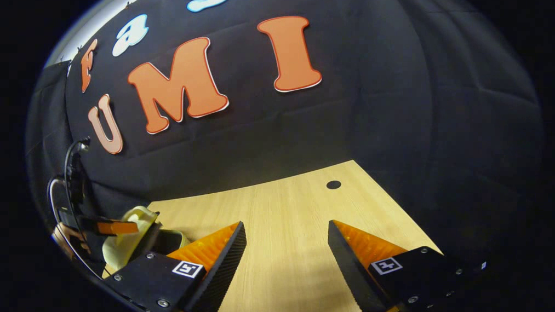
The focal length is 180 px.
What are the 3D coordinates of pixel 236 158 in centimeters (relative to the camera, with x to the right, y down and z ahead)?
(-15.6, 1.1, 65.2)

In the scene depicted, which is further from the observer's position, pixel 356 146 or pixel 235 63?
pixel 356 146

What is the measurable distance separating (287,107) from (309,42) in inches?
10.38

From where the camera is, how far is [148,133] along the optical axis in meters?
0.548

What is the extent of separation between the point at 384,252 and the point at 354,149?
2.145 feet

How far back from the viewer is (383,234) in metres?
0.340

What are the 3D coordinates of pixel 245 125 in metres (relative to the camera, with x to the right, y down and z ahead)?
(-0.109, -0.117, 0.582)

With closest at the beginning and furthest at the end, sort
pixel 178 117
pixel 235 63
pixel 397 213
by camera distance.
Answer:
1. pixel 397 213
2. pixel 235 63
3. pixel 178 117

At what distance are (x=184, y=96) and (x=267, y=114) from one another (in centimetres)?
29.2

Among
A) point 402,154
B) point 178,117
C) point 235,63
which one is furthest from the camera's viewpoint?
point 402,154

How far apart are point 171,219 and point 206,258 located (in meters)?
0.722

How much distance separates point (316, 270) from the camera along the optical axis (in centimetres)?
31.3

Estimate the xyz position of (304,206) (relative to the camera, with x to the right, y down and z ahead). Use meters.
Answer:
(0.088, 0.186, 0.544)

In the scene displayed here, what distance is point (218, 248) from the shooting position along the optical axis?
0.329 ft

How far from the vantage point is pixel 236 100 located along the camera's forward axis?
0.529m

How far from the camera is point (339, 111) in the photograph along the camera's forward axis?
0.582 m

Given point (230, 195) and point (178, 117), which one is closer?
point (178, 117)

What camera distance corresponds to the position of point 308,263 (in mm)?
340

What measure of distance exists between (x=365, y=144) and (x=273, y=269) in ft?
1.981

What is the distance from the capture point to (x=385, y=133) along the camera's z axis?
1.955 ft

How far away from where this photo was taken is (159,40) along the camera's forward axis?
14.62 inches

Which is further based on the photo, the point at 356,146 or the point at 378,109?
the point at 356,146

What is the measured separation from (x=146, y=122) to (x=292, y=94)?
564mm
